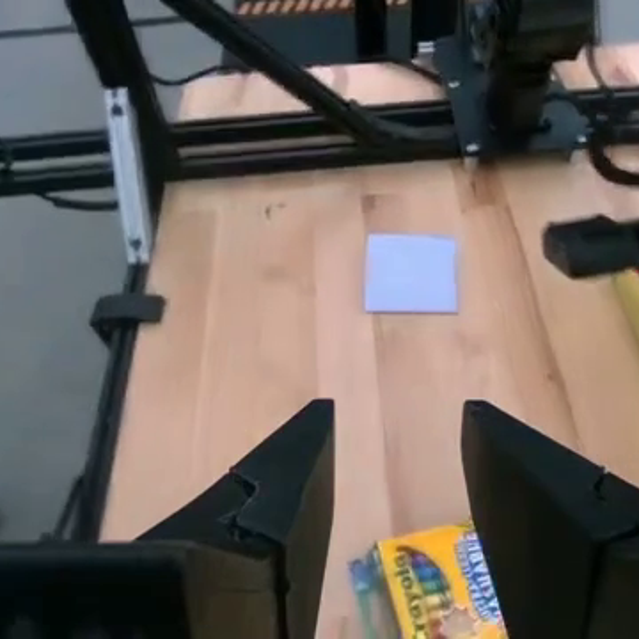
Operator: Relative to the gripper in the camera image, which side does the pale blue notepad seen at (412, 276) leave unoccupied, left or right?
Robot: Left
Operator: Would moving the gripper right in the camera's view bring it closer to the pale blue notepad seen at (412, 276)?
Robot: Yes
